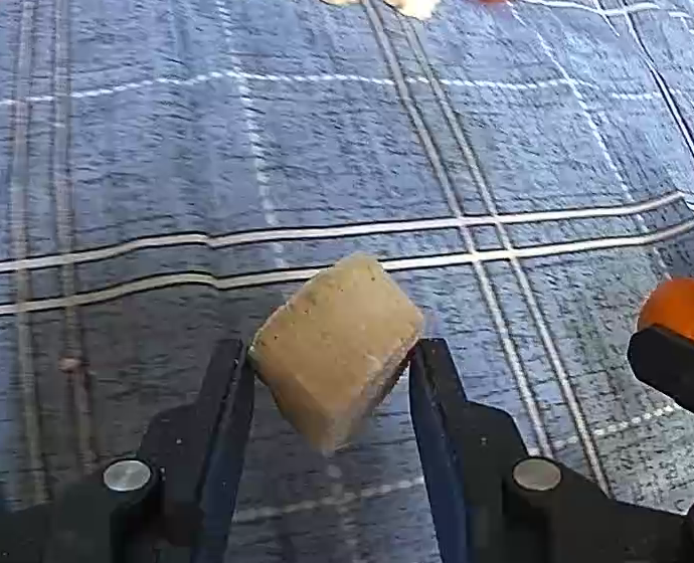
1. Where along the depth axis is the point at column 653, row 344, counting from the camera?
16.7 centimeters.
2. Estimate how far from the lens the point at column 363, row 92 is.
24.1 centimeters.
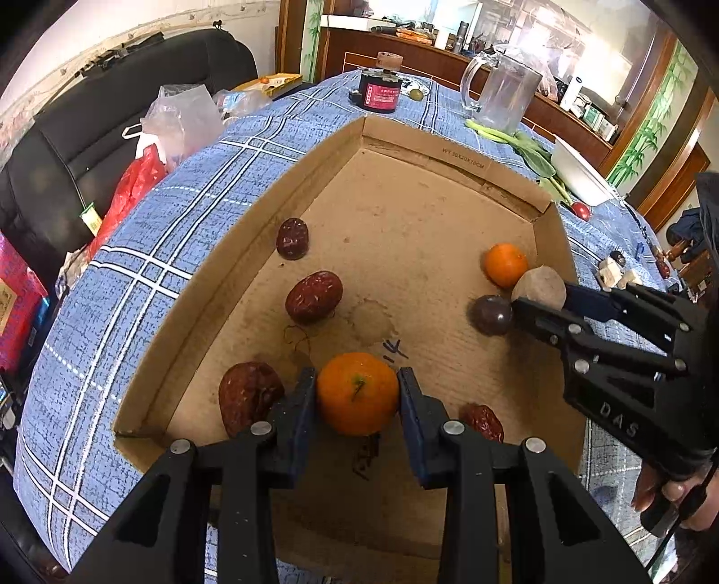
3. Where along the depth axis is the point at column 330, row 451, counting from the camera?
11.3 centimeters.
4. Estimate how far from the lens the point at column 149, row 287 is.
13.3 centimeters.
